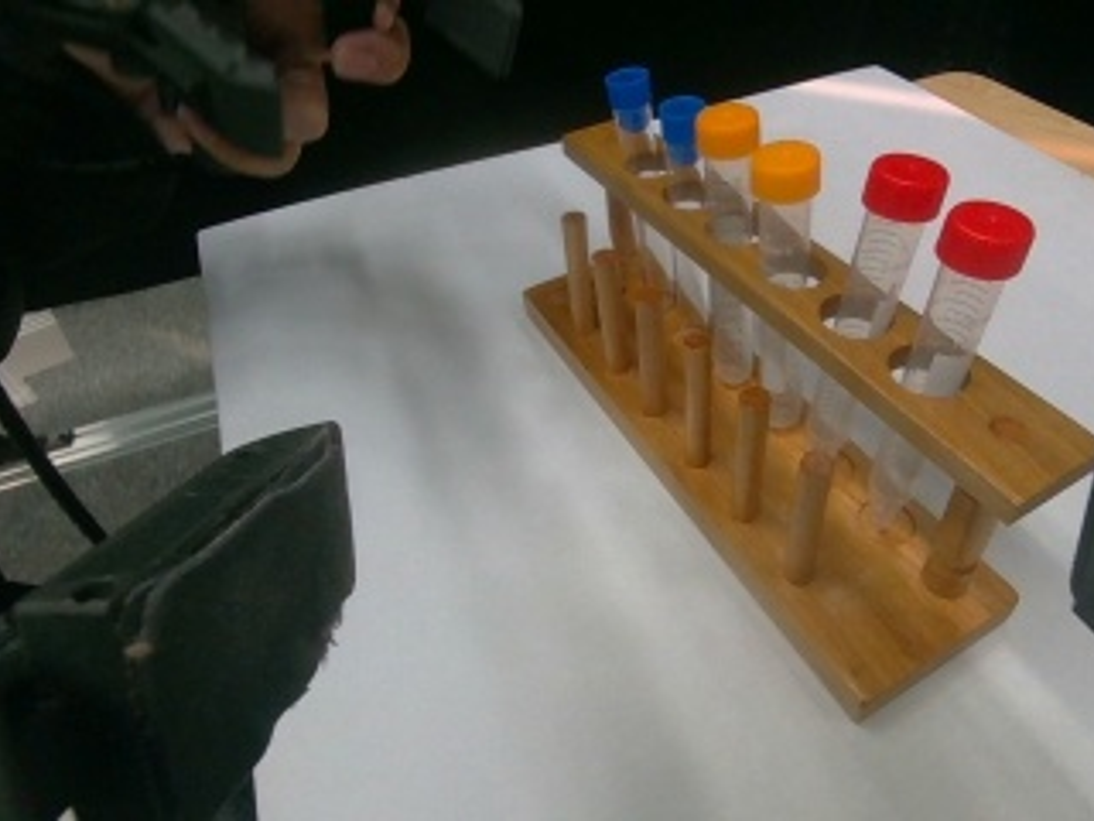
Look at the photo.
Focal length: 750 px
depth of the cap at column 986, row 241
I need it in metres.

Roughly 0.174 metres from the viewpoint.

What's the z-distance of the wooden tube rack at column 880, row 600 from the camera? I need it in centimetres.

Close to 23.8 centimetres.

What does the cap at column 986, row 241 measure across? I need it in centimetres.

Around 2.0 centimetres, I'd say.

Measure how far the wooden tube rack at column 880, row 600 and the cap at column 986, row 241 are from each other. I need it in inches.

roughly 4.7 inches

